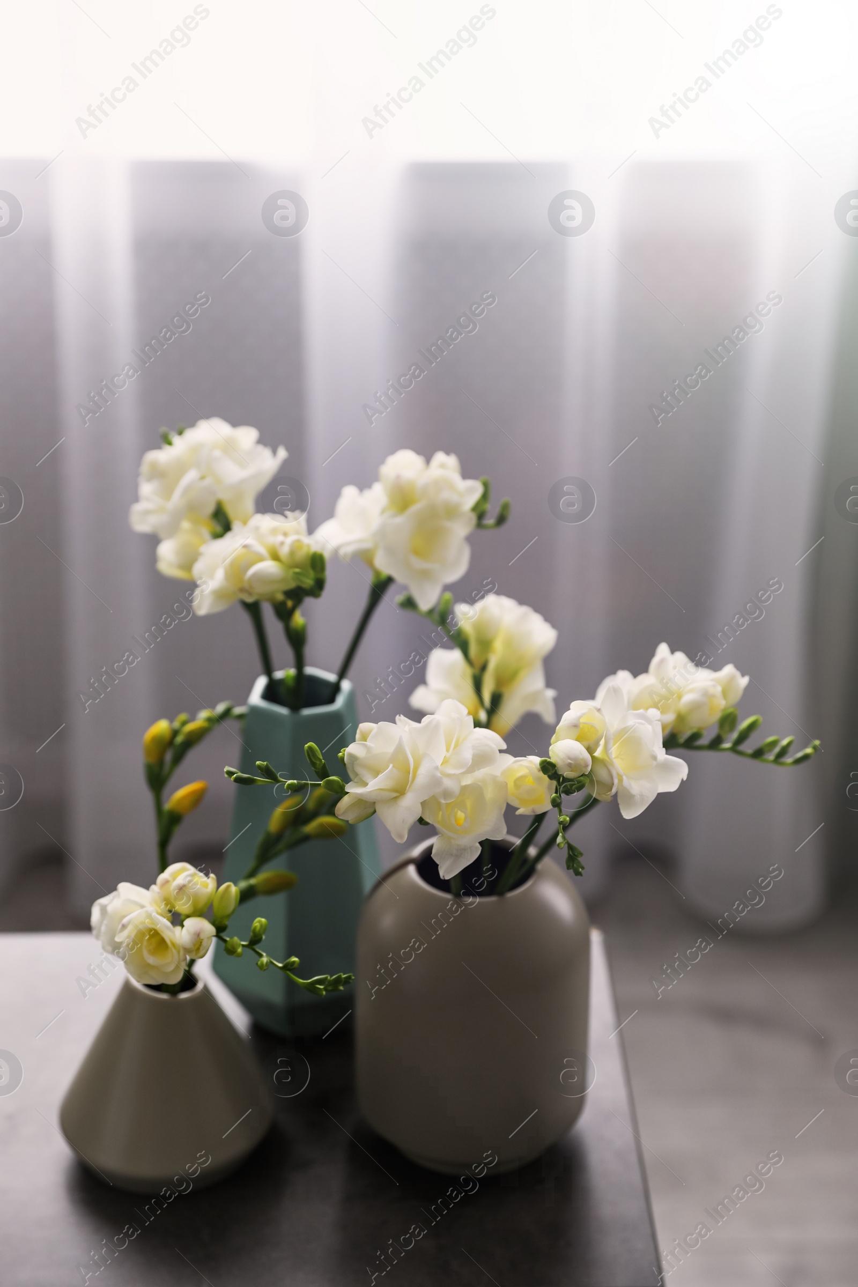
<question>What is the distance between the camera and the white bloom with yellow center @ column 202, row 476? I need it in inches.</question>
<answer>31.4 inches</answer>
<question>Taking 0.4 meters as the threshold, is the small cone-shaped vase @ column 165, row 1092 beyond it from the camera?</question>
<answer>yes</answer>
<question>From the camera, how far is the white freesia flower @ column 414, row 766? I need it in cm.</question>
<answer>67.2 centimeters</answer>
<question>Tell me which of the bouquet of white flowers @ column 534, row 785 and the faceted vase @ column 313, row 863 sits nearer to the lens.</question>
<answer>the bouquet of white flowers</answer>
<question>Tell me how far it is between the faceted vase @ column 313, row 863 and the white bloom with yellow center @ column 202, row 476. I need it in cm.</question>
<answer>19.8 centimeters</answer>
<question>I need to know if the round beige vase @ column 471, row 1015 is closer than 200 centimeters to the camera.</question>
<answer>yes</answer>
